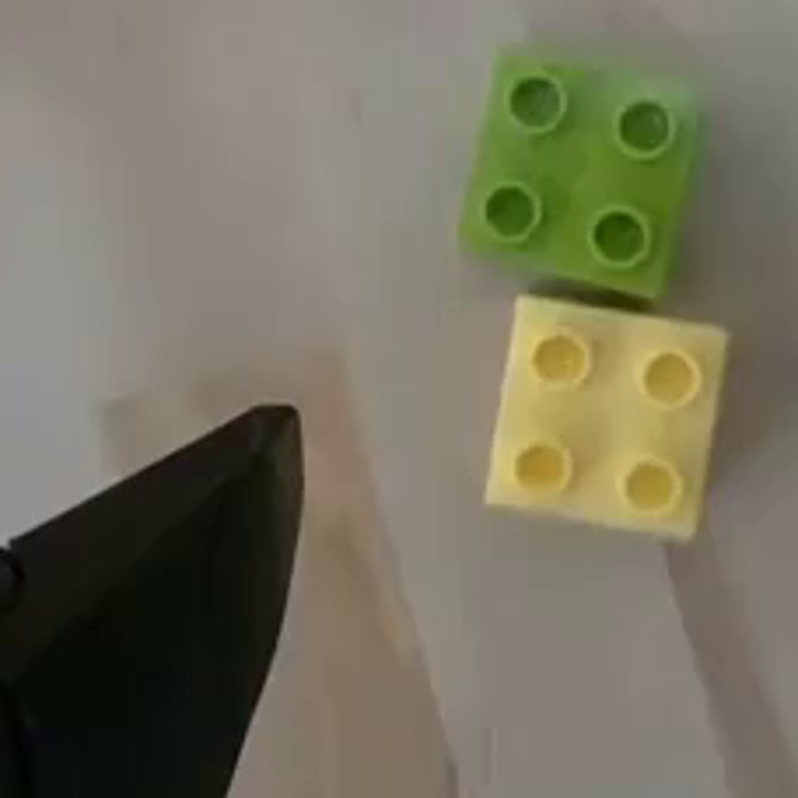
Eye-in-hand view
[request] Would panning the wrist camera slightly right bring the green block at (x=586, y=152) nearer the image centre?
[reply] yes
[request] Pulling the yellow block at (x=610, y=397) to centre it in the picture: is the trailing edge its right or left side?
[reply] right
[request] If the green block at (x=586, y=152) swapped spots with whatever lies at the centre of the frame, would the centre item head right or left?
[reply] right
